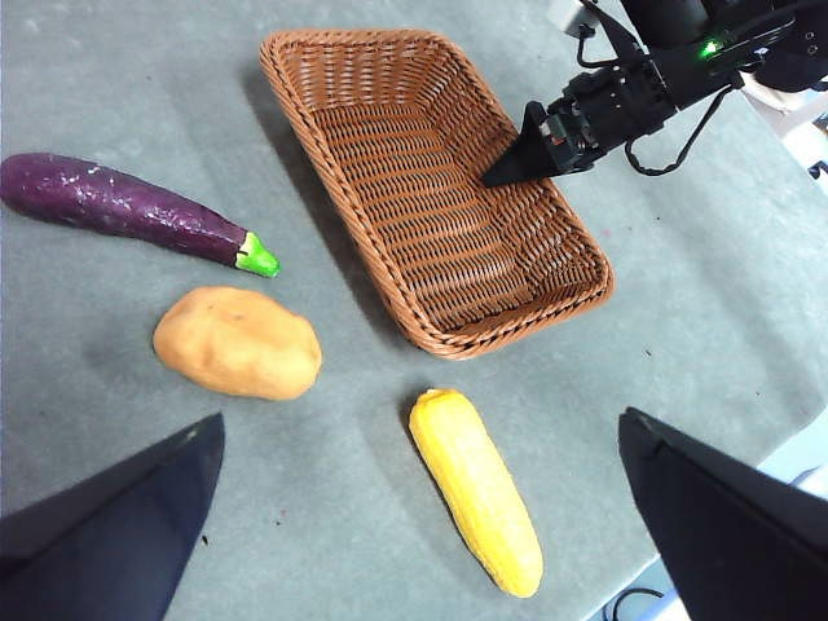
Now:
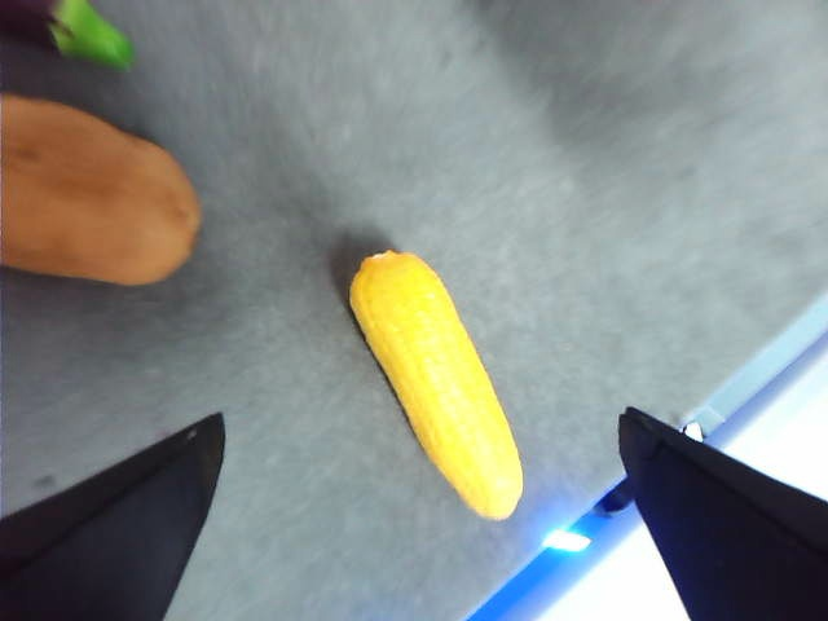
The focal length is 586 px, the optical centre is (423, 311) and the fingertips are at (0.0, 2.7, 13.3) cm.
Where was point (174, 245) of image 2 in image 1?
[308, 373]
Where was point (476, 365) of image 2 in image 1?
[502, 467]
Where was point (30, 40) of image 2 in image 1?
[219, 260]
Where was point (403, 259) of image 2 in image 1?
[447, 393]
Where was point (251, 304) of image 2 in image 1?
[342, 426]
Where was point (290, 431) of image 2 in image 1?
[368, 518]
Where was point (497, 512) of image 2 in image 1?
[525, 590]
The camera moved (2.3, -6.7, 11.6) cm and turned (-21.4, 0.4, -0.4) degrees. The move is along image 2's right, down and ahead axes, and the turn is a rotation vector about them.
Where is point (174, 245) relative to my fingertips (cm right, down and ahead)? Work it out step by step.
In image 1: (308, 373)
Lens distortion: small
With the camera's turn undone = (308, 373) rotated by (21.4, -0.4, 0.4) degrees = (300, 149)
Disparity in x = 300 - 174 = 126 px
Pixels from centre = 300 - 423 = -123 px
Depth = (focal length × move right - pixels from centre × move ahead) / disparity = (586 × 2.3 - (-123) × 11.6) / 126 = (1347.8 - (-1426.8)) / 126 = 2774.6 / 126 = 22.0 cm
Right of the camera = (x - centre x) × depth / focal length = (174 - 423) × 22.0 / 586 = -9.3 cm
Down from the camera = (y - centre y) × depth / focal length = (245 - 311) × 22.0 / 586 = -2.5 cm
From the fingertips = (right, down, depth) - fingertips = (-9.3, -2.5, 22.0) - (0.0, 2.7, 13.3) = (-9.3, -5.2, 8.7) cm
If I closed now, would that point be between the fingertips? no
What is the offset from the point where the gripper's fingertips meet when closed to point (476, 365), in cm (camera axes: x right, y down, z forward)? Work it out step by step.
In image 1: (502, 467)
Lens distortion: small
With the camera's turn undone = (502, 467) rotated by (21.4, -0.4, 0.4) degrees = (495, 245)
Disparity in y = 245 - 365 = -120 px
Pixels from centre = 245 - 311 = -66 px
Depth = (focal length × move down - pixels from centre × move ahead) / disparity = (586 × (-6.7) - (-66) × 11.6) / (-120) = (-3926.2 - (-765.6)) / (-120) = -3160.6 / (-120) = 26.3 cm
Right of the camera = (x - centre x) × depth / focal length = (476 - 423) × 26.3 / 586 = 2.4 cm
Down from the camera = (y - centre y) × depth / focal length = (365 - 311) × 26.3 / 586 = 2.4 cm
From the fingertips = (right, down, depth) - fingertips = (2.4, 2.4, 26.3) - (0.0, 2.7, 13.3) = (2.4, -0.3, 13.0) cm
If I closed now, would that point be between the fingertips? no
